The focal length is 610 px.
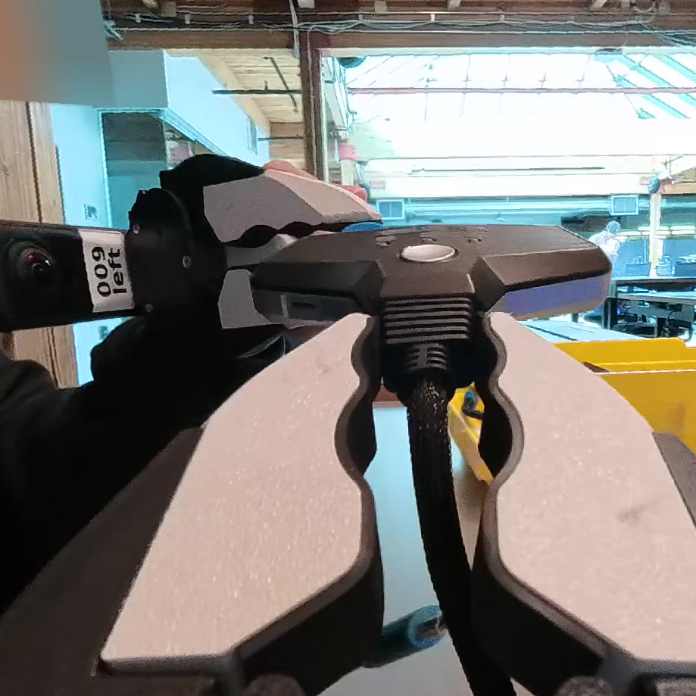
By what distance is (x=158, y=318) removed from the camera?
32.2 centimetres

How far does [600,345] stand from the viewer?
607mm

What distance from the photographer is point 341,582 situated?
0.071 metres

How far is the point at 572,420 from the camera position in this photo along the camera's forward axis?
92mm

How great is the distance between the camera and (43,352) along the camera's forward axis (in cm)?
93.5
